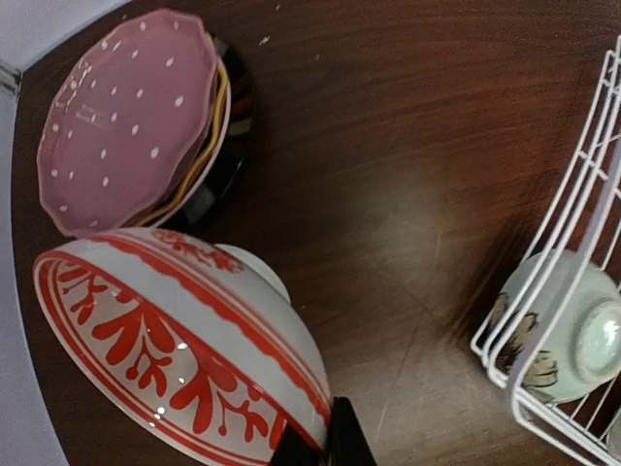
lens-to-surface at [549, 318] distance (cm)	12.0
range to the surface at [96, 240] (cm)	6.4
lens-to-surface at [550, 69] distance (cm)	24.9
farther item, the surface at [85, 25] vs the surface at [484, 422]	surface at [85, 25]
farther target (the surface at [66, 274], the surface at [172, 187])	surface at [172, 187]
